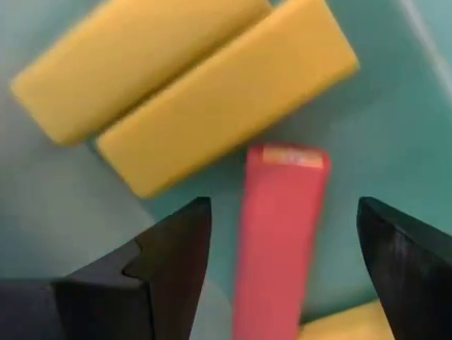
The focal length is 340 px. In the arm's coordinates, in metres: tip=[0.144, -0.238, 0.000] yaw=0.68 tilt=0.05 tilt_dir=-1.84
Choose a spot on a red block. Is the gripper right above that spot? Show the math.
Red block: pixel (281, 246)
Spot straight below the gripper: (288, 214)
Offset right in the picture ~ -0.003 m
Offset up in the picture ~ -0.010 m
Picture right, in the arm's axes = (cos(yaw), sin(yaw)) = (cos(0.68), sin(0.68)) = (0.778, 0.629)
Picture up, in the arm's axes = (-sin(yaw), cos(yaw)) = (-0.629, 0.778)
Move = offset right * picture right + offset up * picture up = -0.003 * (0.778, 0.629) + (-0.010) * (-0.629, 0.778) = (0.004, -0.010) m
New position = tip + move = (0.144, -0.238) + (0.004, -0.010) = (0.148, -0.248) m
Length of the move = sqrt(0.004**2 + (-0.010)**2) = 0.011 m
Lined up (within 0.02 m)? 0.011 < 0.02, so yes
